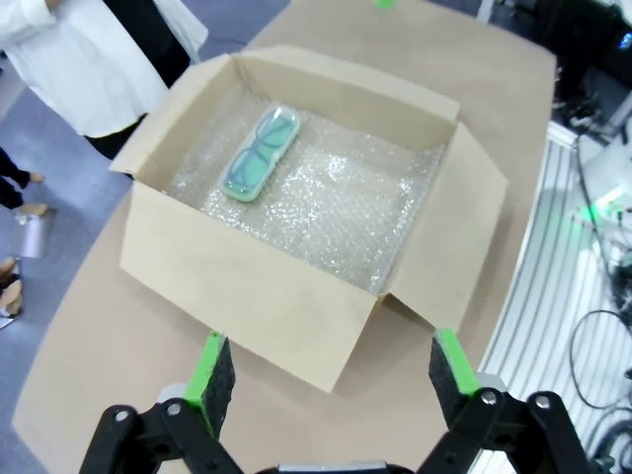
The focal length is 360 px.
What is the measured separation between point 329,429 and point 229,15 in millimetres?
2500

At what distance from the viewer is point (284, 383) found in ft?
1.39

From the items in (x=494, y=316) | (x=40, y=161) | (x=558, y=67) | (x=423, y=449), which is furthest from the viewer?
(x=40, y=161)

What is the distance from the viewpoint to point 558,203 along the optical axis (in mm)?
641

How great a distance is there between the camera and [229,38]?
1.95 m

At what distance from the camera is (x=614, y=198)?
1.875ft

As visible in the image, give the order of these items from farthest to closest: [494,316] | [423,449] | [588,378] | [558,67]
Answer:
[558,67]
[588,378]
[494,316]
[423,449]

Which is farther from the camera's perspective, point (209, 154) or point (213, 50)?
point (213, 50)

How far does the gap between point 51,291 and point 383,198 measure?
179.4 centimetres

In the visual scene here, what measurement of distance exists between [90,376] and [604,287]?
945 mm

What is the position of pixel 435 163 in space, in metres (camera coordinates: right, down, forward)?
(0.169, -0.111, 0.477)

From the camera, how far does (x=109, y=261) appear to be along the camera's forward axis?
1.636 ft

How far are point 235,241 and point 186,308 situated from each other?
119 mm

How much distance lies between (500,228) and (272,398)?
39.2 cm

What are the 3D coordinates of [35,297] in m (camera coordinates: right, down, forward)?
(-1.496, 0.295, 1.481)

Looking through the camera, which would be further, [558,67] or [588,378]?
[558,67]

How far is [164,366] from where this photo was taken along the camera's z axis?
0.44 meters

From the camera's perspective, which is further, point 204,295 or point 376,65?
point 376,65

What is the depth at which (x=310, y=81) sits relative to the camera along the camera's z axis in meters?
0.49

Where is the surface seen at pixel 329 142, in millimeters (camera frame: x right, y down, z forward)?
(21, -152, 532)

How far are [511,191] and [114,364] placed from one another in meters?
0.65

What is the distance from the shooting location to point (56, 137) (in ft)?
6.05

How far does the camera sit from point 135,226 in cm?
43.7
